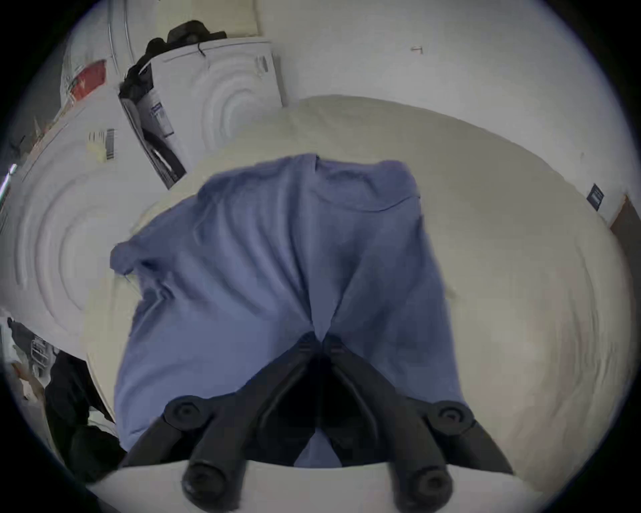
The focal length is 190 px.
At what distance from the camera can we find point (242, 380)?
0.386 ft

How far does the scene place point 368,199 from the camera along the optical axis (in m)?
0.20

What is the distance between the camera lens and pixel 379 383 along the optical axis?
0.06 m

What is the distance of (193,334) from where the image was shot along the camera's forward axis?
5.41 inches

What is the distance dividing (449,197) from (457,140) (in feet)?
0.98

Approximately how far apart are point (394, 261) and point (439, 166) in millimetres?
213

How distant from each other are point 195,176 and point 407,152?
41.0 centimetres

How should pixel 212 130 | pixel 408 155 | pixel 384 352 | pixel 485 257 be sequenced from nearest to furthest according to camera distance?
pixel 384 352
pixel 485 257
pixel 408 155
pixel 212 130

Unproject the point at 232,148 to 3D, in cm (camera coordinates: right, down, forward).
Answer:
(-20.2, -24.9, 35.8)

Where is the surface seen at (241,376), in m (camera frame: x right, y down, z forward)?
(-0.061, 0.092, 0.119)

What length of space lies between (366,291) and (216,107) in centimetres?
67.0

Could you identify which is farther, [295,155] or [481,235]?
[295,155]

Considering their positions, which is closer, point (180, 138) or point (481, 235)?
point (481, 235)

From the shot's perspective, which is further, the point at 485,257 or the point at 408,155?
the point at 408,155

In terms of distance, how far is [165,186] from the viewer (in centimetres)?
38.3

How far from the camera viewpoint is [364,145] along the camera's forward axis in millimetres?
286

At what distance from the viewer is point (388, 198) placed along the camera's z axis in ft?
0.64

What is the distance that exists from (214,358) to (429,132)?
55.5cm

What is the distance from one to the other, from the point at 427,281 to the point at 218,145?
2.166 feet

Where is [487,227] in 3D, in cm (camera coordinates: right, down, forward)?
(19.7, -3.6, 16.6)

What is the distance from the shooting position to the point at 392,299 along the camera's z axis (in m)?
0.14

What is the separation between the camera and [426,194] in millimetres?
201

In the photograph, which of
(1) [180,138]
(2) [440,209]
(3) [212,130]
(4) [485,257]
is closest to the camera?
(4) [485,257]
